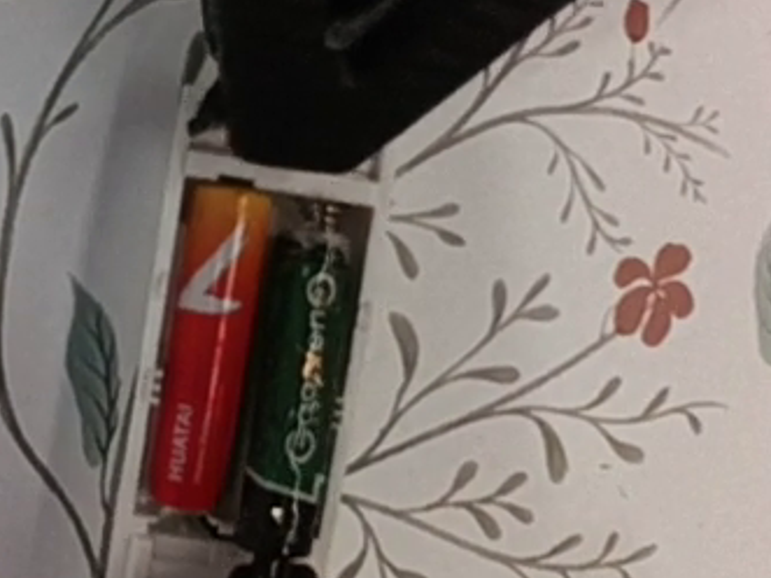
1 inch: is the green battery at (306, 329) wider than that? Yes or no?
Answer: No
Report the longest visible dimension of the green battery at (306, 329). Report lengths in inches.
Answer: 1.7 inches
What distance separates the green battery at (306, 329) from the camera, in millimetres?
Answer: 94 millimetres
